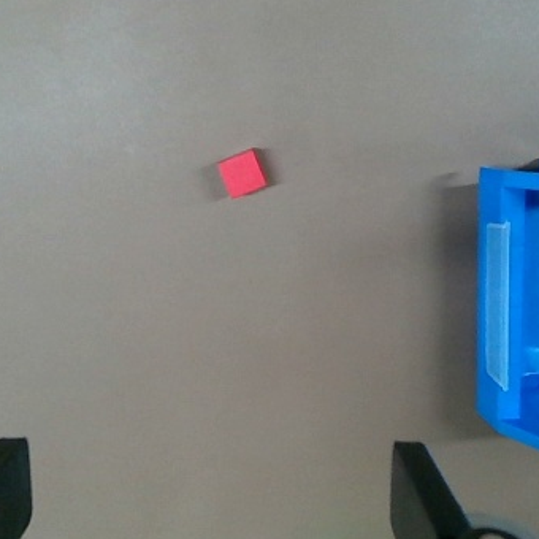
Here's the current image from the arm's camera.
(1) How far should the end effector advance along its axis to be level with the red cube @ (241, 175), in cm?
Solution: 41.1 cm
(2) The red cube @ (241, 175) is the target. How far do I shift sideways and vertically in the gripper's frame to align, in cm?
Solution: right: 0.2 cm, up: 9.4 cm
